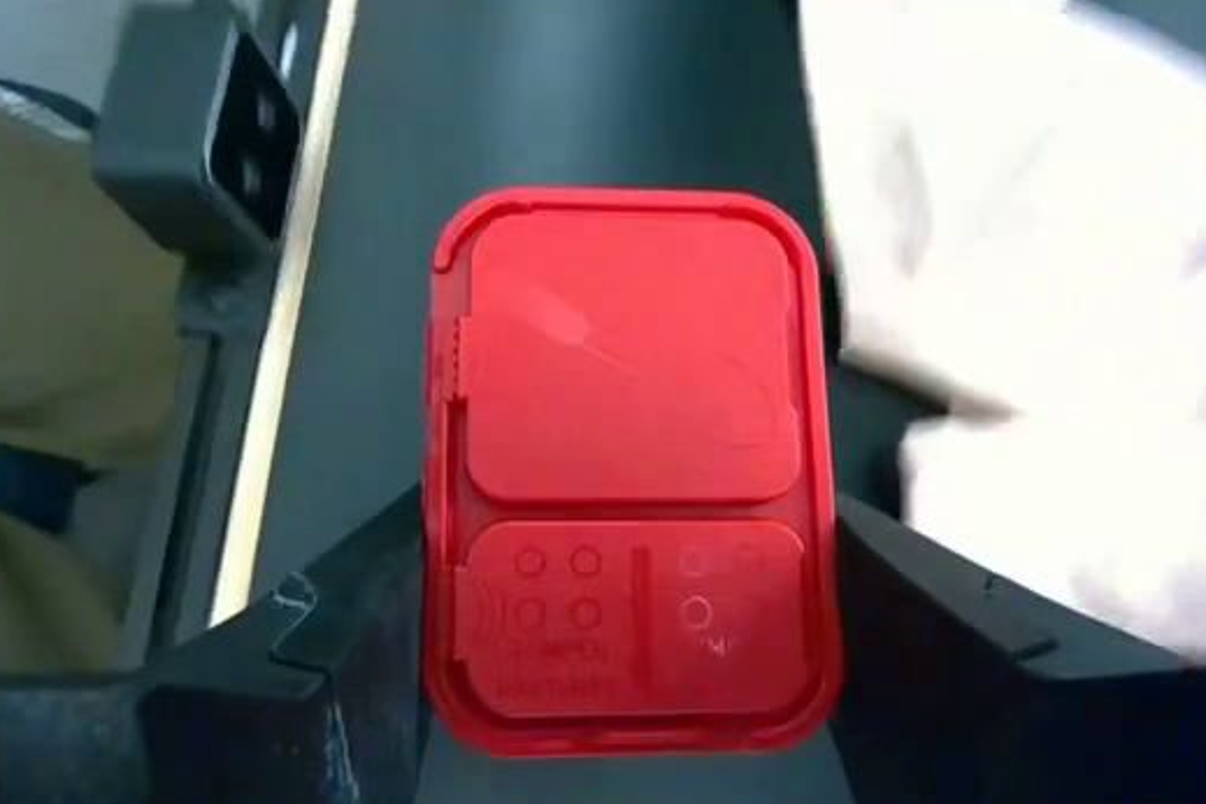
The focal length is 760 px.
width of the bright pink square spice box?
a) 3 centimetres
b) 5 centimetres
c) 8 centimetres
b
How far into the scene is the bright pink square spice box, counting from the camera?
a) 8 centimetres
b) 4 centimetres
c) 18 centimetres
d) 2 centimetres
a
